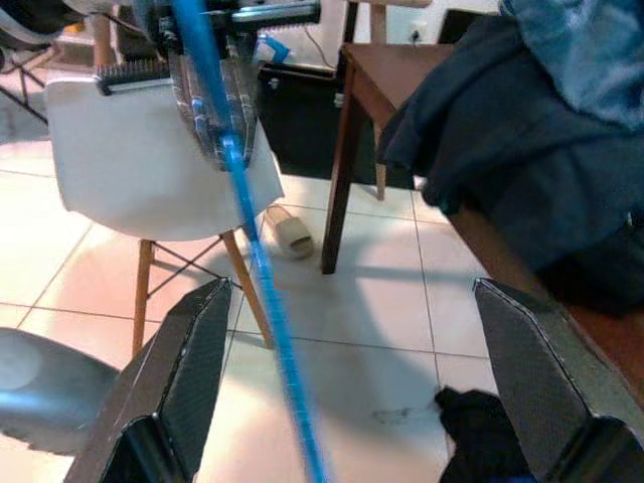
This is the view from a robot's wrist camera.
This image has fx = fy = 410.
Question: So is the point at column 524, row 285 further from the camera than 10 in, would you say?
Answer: Yes.

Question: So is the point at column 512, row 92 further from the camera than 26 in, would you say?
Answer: No.

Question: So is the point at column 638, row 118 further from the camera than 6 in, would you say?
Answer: Yes.

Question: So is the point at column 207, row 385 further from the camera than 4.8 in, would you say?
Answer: No.

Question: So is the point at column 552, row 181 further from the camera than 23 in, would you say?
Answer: No.

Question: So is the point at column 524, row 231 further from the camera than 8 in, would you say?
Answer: Yes.

